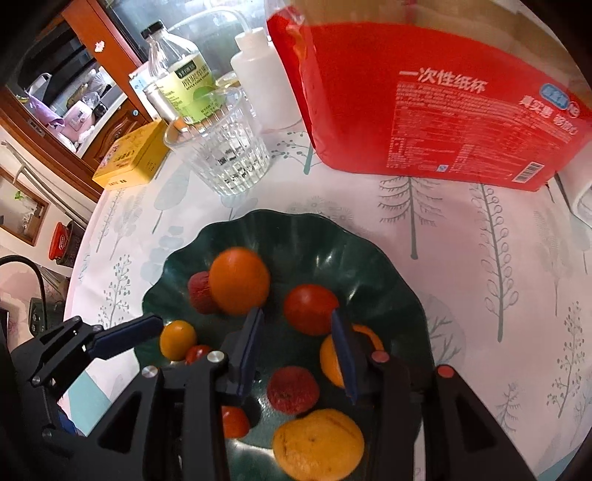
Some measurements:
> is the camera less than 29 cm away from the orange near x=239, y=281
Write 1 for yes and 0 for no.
1
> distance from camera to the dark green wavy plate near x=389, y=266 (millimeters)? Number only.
136
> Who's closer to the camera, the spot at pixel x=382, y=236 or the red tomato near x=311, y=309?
red tomato near x=311, y=309
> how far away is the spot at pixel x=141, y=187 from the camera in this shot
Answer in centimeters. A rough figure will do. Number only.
29
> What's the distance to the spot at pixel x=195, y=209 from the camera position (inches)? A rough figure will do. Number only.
9
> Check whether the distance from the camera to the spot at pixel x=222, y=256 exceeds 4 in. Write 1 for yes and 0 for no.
1
